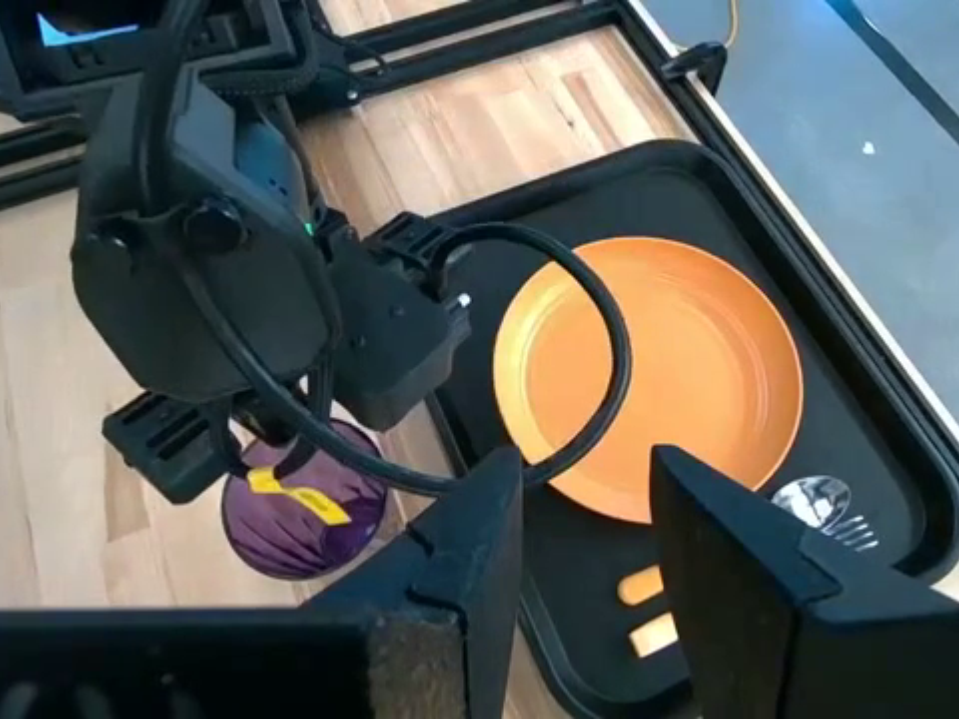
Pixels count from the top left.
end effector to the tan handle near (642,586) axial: 11.6 in
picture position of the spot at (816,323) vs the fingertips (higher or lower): Higher
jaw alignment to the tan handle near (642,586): Right by 2.8 in and down by 10.6 in
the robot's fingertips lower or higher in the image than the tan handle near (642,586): Higher
